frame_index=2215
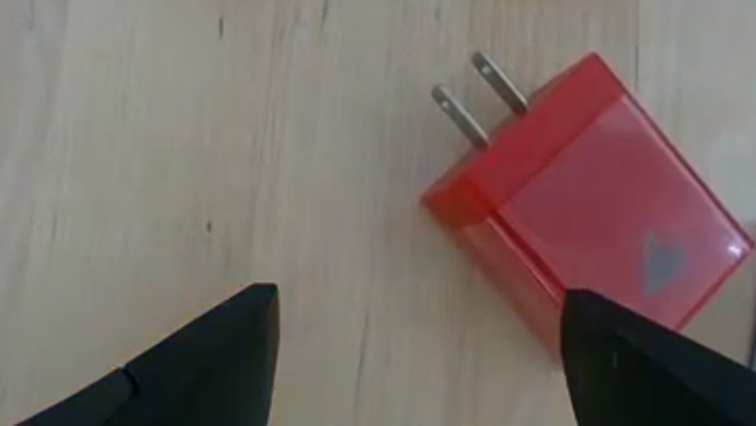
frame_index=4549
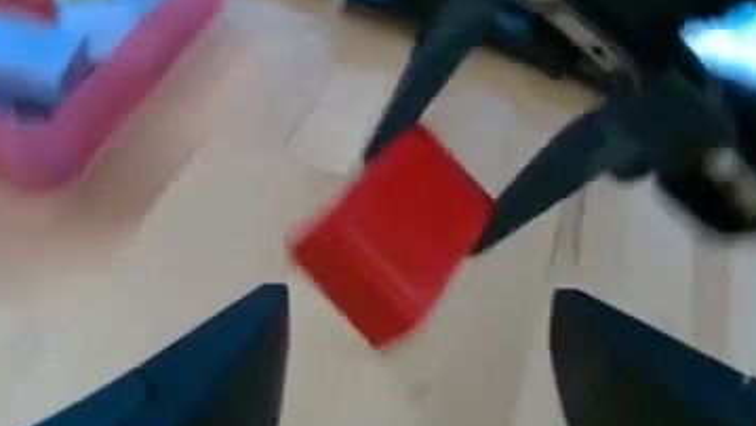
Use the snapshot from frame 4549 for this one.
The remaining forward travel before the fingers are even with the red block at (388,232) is 1.9 in.
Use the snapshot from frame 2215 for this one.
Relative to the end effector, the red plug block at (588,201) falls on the right.
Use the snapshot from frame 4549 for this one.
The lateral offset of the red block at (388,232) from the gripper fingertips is 0.1 in to the left.
